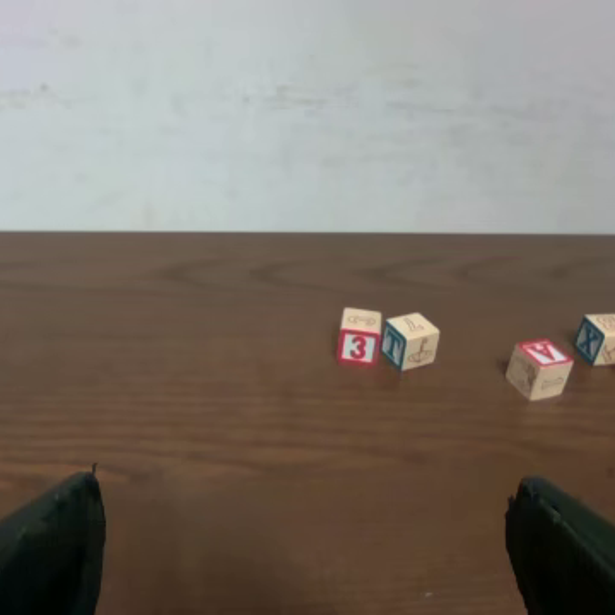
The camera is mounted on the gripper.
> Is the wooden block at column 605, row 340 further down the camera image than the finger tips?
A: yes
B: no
B
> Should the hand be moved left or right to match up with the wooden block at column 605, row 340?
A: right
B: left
A
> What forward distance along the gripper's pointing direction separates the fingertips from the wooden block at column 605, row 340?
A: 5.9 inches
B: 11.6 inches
B
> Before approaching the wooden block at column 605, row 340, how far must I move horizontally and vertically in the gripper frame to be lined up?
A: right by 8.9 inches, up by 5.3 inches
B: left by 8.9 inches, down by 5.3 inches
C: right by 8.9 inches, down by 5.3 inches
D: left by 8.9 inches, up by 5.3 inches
C
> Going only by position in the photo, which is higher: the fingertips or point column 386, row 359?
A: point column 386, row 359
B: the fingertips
A
